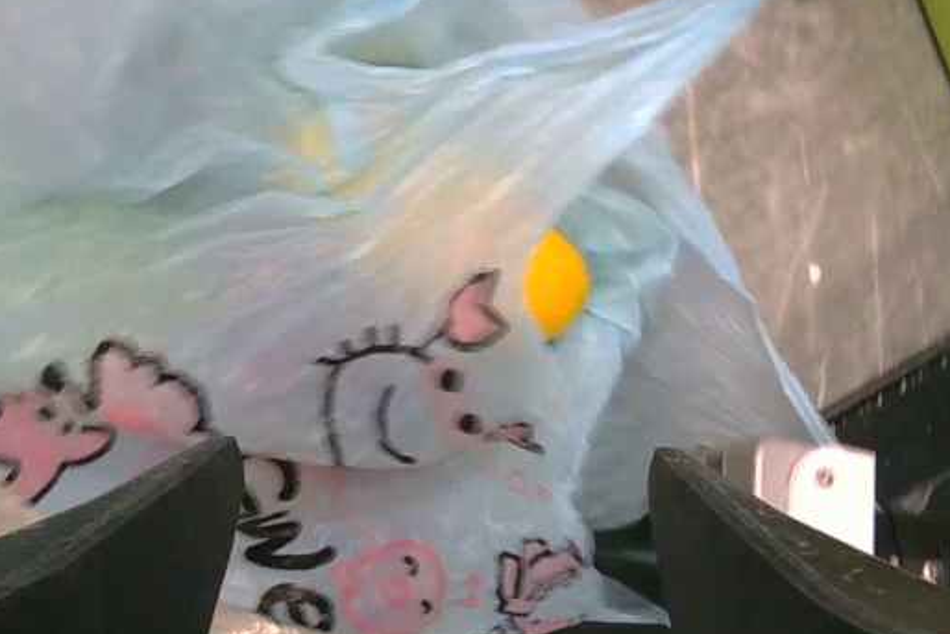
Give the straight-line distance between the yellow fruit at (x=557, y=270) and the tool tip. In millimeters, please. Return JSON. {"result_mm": 150}
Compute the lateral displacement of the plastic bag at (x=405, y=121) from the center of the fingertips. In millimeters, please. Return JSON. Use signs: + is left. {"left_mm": 13}
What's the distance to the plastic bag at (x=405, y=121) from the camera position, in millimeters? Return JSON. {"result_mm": 204}
